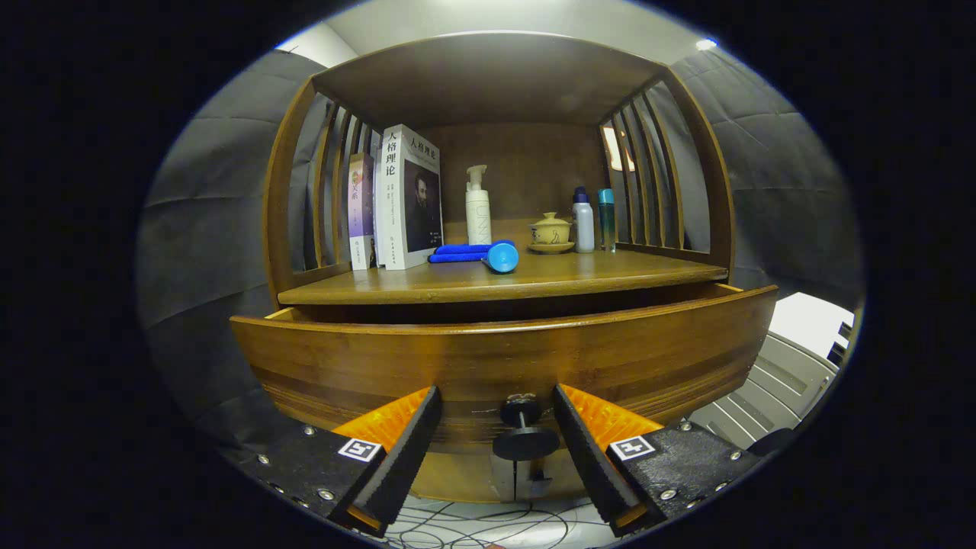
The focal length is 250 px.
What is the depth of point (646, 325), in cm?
13.4
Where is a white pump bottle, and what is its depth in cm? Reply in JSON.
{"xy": [476, 197], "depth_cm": 42.4}
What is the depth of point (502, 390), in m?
0.142
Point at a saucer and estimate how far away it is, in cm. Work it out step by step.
Pixel: (547, 248)
Endpoints: (529, 249), (572, 247)
Size in the image = sqrt((572 - 529)**2 + (249 - 247)**2) = 43 px
Actual size ~ 7.8 cm
Distance from the camera = focal length * actual size / size in the image = 250 * 7.8 / 43 = 45.3 cm
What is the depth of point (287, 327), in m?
0.137
